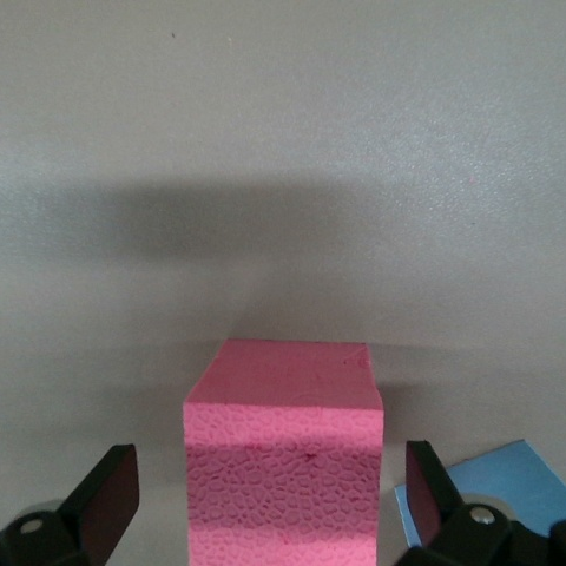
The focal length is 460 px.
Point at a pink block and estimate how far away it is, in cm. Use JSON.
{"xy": [284, 415], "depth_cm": 13.2}
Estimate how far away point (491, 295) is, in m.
0.180
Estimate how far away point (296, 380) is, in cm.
15.1
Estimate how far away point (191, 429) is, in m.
0.134
